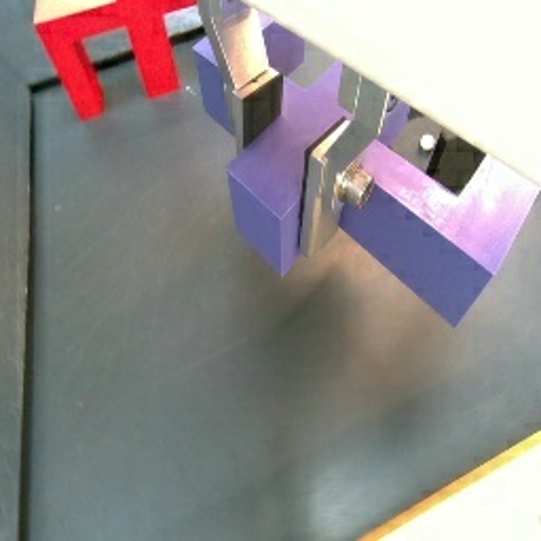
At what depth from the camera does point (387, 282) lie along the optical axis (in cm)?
21.6

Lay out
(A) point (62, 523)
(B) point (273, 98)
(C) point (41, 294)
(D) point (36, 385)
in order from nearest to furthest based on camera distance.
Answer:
(B) point (273, 98) < (A) point (62, 523) < (D) point (36, 385) < (C) point (41, 294)

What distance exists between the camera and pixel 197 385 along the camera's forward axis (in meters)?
0.196

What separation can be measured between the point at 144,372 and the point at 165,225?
0.085 meters

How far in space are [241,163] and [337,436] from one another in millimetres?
120

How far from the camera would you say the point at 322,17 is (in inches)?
3.01

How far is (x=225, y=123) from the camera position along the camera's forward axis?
0.200 meters

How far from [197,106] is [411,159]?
184 mm

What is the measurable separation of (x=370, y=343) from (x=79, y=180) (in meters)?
0.243

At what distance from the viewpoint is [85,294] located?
225 mm

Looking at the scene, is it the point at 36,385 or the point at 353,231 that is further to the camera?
the point at 36,385

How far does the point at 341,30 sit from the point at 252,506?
16.3 centimetres

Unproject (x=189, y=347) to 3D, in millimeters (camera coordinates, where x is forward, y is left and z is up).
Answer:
(206, 47, -35)

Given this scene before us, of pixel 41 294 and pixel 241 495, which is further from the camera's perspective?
pixel 41 294

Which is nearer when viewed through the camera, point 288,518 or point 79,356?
point 288,518

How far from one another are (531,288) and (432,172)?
0.282ft

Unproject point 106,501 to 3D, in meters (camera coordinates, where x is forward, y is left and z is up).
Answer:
(0.173, 0.083, -0.091)

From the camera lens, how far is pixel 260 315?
0.211m

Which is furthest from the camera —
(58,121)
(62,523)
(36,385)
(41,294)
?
(58,121)

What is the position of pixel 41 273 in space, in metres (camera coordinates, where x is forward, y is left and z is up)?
(0.234, 0.159, 0.000)

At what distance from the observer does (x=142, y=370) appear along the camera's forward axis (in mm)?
201

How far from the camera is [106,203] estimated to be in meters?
0.257

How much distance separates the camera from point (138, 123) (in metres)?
0.293
